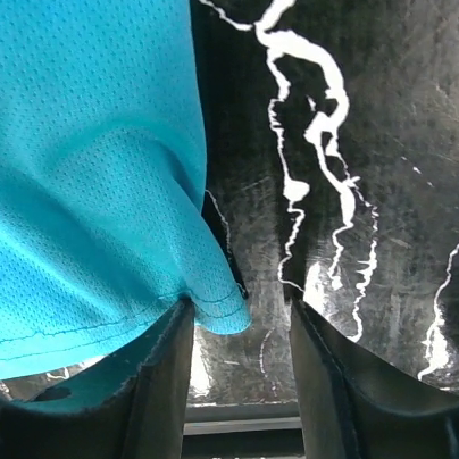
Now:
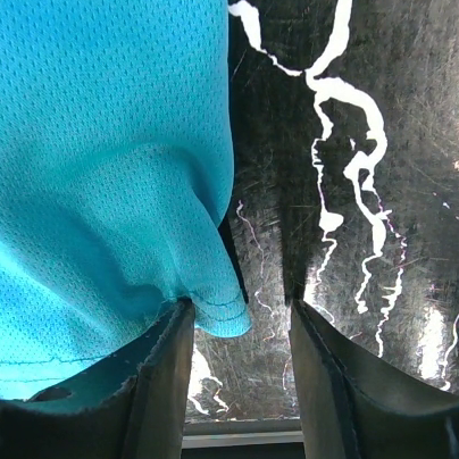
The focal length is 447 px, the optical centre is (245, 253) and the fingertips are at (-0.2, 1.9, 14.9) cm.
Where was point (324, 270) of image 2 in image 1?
[293, 244]
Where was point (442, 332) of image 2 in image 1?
[423, 309]
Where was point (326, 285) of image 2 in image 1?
[297, 260]
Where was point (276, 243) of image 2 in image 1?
[241, 215]
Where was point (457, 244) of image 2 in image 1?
[431, 213]
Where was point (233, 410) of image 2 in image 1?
[212, 395]
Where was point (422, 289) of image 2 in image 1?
[398, 262]
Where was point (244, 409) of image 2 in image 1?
[223, 393]
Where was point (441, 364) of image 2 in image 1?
[424, 343]
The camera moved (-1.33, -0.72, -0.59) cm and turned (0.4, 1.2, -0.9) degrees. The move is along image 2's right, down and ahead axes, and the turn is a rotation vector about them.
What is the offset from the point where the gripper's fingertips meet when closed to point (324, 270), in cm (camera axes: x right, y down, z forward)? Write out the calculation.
Match in image 1: (293, 244)
Lens distortion: small
With the camera's turn undone = (293, 244) rotated by (-0.4, -1.2, 0.9) degrees = (284, 248)
Shift in x = 284 − 324 = -40 px
Pixels from centre = 284 − 245 = 39 px
Depth = (focal length × move right − pixels from centre × move ahead) ÷ shift = (447 × (-1.33) − 39 × (-0.59)) ÷ (-40) = (-594.51 − (-23.01)) ÷ (-40) = -571.5 ÷ (-40) = 14.3 cm
Right of the camera = (x − centre x) × depth ÷ focal length = (324 − 245) × 14.3 ÷ 447 = 2.5 cm
Down from the camera = (y − centre y) × depth ÷ focal length = (270 − 253) × 14.3 ÷ 447 = 0.5 cm
Offset = (right, down, depth) − fingertips = (2.5, 0.5, 14.3) − (-0.2, 1.9, 14.9) = (2.7, -1.4, -0.6) cm
Between the fingers? maybe
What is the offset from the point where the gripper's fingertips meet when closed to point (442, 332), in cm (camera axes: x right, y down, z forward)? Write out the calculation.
Match in image 1: (423, 309)
Lens distortion: small
With the camera's turn undone = (423, 309) rotated by (-0.4, -1.2, 0.9) degrees = (411, 314)
Shift in x = 411 − 442 = -31 px
Pixels from centre = 411 − 245 = 166 px
Depth = (focal length × move right − pixels from centre × move ahead) ÷ shift = (447 × (-1.33) − 166 × (-0.59)) ÷ (-31) = (-594.51 − (-97.94)) ÷ (-31) = -496.57 ÷ (-31) = 16.0 cm
Right of the camera = (x − centre x) × depth ÷ focal length = (442 − 245) × 16.0 ÷ 447 = 7.1 cm
Down from the camera = (y − centre y) × depth ÷ focal length = (332 − 253) × 16.0 ÷ 447 = 2.8 cm
Offset = (right, down, depth) − fingertips = (7.1, 2.8, 16.0) − (-0.2, 1.9, 14.9) = (7.3, 0.9, 1.1) cm
Between the fingers? no
